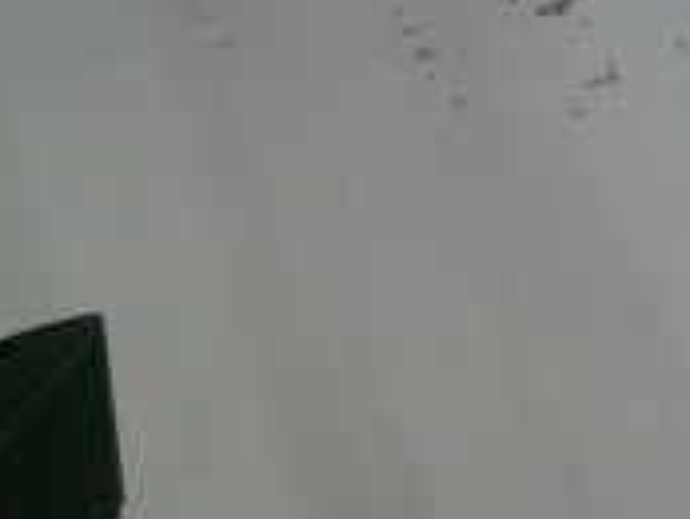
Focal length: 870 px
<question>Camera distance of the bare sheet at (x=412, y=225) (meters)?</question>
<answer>0.29 m.</answer>
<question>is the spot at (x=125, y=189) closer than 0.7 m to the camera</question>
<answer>Yes.</answer>
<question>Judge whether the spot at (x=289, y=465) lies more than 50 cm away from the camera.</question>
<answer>No.</answer>
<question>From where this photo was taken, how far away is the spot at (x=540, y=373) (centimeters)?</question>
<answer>Its depth is about 27 cm.</answer>
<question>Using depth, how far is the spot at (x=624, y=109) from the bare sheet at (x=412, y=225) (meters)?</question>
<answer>0.09 m or so.</answer>
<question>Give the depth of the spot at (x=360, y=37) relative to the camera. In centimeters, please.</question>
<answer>The spot at (x=360, y=37) sits about 31 cm away.</answer>
